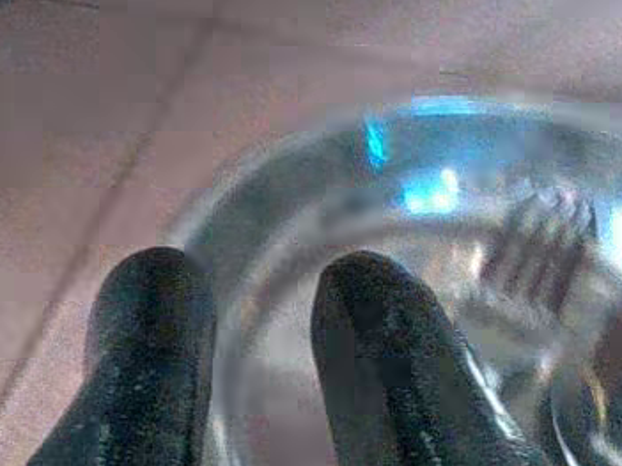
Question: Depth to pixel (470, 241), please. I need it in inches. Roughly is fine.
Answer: 7 inches

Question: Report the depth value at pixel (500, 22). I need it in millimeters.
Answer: 276 millimeters

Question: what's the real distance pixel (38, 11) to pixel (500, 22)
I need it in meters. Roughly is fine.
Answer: 0.17 meters

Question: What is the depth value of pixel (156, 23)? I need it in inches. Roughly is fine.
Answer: 11 inches

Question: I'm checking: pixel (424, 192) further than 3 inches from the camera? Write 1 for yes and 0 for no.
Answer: 1

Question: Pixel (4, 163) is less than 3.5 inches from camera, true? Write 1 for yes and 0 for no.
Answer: 0

